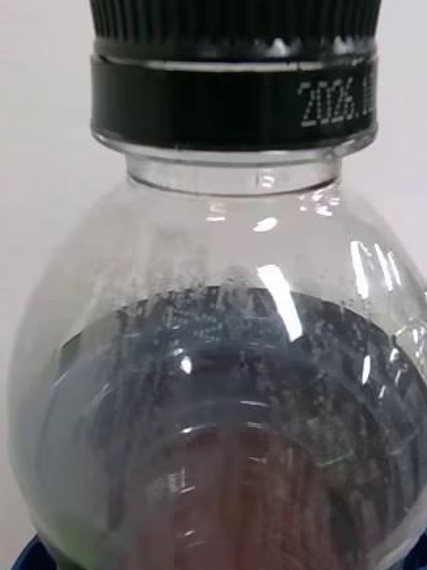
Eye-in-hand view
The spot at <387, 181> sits 39 centimetres from the camera.
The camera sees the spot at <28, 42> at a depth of 19 centimetres.
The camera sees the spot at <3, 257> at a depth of 21 centimetres.
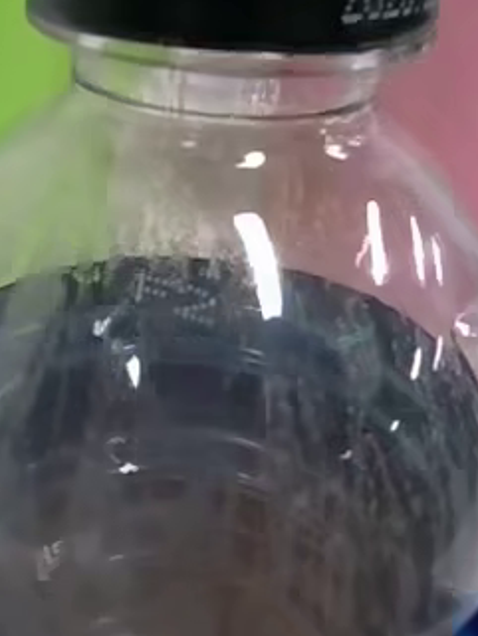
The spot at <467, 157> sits 29 centimetres from the camera.
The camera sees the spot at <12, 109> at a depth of 23 centimetres.
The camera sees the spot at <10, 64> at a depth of 22 centimetres.
